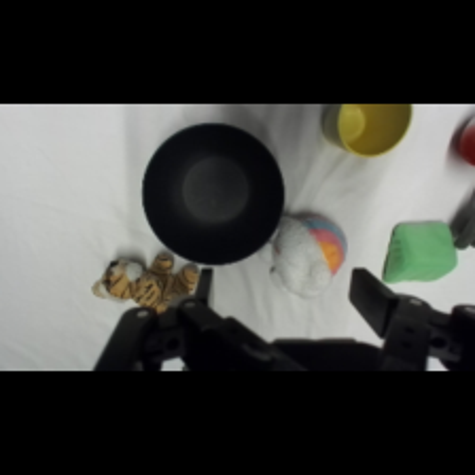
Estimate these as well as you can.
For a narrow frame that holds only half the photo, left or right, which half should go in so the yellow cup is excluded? left
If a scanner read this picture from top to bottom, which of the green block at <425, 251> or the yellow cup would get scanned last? the green block
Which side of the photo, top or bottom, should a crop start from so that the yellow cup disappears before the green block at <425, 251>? top
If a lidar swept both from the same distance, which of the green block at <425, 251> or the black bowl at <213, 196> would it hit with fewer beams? the green block
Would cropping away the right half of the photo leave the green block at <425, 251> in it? no
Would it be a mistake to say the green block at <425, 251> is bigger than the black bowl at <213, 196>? yes
